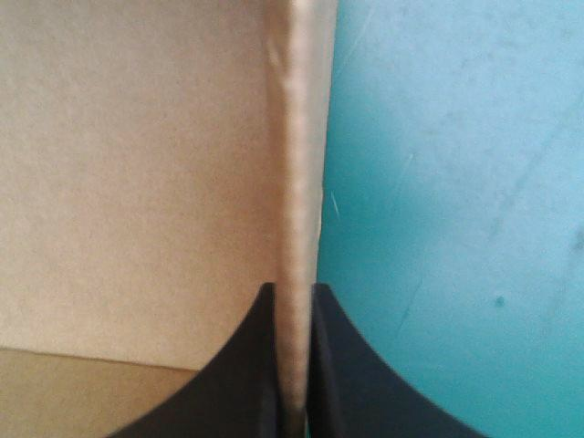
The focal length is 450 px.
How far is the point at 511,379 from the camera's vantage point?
18.2 cm

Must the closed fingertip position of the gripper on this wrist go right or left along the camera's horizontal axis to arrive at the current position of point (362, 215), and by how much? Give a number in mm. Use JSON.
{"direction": "right", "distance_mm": 27}

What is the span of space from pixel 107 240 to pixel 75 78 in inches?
2.66

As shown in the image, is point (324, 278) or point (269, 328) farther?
point (324, 278)

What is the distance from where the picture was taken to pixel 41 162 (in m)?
0.190

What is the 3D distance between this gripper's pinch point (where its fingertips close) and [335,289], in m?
0.066

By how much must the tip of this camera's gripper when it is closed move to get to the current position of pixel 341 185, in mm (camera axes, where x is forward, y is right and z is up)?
(55, 19, 37)

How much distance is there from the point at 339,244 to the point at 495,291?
2.45 inches

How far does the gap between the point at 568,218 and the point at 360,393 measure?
0.441ft

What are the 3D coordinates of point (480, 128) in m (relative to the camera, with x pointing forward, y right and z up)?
(0.166, 0.069, 0.026)

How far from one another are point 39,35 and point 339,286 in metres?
0.153

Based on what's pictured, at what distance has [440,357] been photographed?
18.5 cm

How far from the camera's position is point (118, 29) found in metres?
0.171

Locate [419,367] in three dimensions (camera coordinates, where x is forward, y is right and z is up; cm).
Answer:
(18.7, 5.3, -7.0)

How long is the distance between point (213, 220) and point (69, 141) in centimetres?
6.7

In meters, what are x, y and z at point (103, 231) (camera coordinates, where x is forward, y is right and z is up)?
(0.194, -0.080, -0.014)

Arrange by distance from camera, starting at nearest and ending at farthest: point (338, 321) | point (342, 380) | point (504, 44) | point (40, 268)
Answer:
point (342, 380) < point (338, 321) < point (504, 44) < point (40, 268)

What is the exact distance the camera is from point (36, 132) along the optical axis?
0.186 m

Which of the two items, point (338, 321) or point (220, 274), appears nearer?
point (338, 321)

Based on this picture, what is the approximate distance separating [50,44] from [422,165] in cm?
15.0

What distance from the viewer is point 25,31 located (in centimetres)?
17.4

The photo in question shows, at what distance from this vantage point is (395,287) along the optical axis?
0.597ft

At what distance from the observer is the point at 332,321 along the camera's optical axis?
97 millimetres

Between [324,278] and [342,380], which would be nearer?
[342,380]

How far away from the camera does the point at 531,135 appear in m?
0.164

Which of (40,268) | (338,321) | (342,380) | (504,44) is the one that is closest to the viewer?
(342,380)

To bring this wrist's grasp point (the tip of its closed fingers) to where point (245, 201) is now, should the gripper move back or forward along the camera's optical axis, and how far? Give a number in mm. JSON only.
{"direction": "forward", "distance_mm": 59}
